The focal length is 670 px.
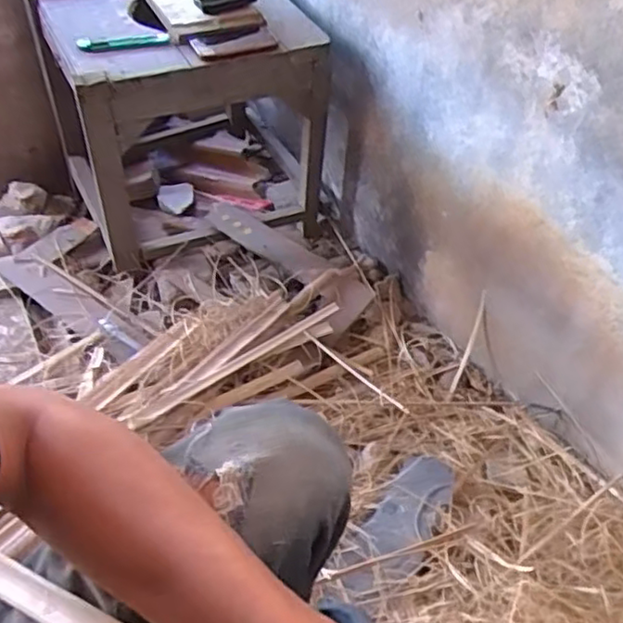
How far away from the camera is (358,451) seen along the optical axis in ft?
3.44

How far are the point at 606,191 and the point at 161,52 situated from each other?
0.72m

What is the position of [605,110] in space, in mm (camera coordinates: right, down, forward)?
(333, -227, 740)

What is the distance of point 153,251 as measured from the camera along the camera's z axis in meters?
1.35

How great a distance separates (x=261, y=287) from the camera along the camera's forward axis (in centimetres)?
125.2

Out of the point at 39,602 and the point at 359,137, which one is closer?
the point at 39,602

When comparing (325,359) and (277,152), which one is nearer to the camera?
(325,359)

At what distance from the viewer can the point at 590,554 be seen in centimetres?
88.1

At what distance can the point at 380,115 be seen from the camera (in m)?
1.17

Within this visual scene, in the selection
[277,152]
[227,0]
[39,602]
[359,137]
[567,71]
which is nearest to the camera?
[39,602]

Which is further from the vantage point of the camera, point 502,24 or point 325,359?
point 325,359

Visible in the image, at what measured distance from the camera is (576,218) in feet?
2.76

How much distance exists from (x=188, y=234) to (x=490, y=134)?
2.282ft

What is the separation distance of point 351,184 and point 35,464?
1058 millimetres

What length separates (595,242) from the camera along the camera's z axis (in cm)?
82.9

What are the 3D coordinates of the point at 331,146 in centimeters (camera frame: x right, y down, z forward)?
(4.1, -33.5, 134.2)

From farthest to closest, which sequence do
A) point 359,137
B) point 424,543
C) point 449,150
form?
point 359,137 > point 449,150 > point 424,543

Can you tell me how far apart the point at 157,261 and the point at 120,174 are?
23.4cm

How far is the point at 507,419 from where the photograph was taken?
105.3 centimetres

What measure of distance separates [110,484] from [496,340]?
82.6 centimetres

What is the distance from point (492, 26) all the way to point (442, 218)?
33.7cm

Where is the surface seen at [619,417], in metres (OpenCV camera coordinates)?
(0.425, 0.146, 0.909)

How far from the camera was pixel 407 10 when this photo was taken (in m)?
0.99
